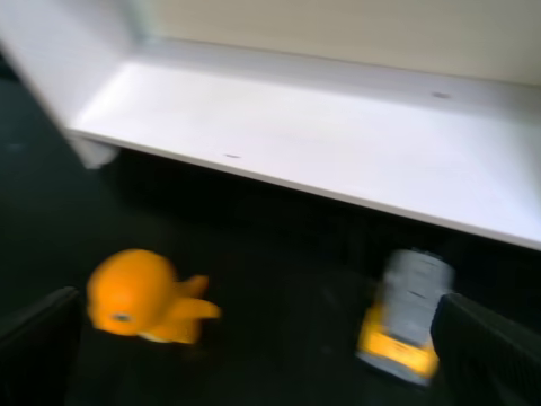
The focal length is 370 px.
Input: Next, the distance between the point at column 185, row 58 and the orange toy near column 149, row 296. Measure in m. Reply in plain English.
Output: The real-world distance between the point at column 185, row 58 and the orange toy near column 149, row 296 is approximately 0.35 m.
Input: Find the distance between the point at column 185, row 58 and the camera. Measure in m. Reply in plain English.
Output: From the lens, the point at column 185, row 58 is about 0.49 m away.
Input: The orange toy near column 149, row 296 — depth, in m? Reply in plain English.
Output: The orange toy near column 149, row 296 is at a depth of 0.28 m.
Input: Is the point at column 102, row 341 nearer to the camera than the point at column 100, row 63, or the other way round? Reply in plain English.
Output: Of the point at column 100, row 63 and the point at column 102, row 341, nearest the camera position is the point at column 102, row 341.
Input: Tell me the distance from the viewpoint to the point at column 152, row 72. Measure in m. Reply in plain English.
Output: The estimated depth of the point at column 152, row 72 from the camera is 0.48 m.
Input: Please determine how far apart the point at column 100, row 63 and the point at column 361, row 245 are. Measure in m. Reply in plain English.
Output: The 3D distance between the point at column 100, row 63 and the point at column 361, row 245 comes to 0.40 m.
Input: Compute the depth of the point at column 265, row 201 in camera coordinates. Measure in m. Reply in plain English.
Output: The depth at the point at column 265, row 201 is 0.46 m.
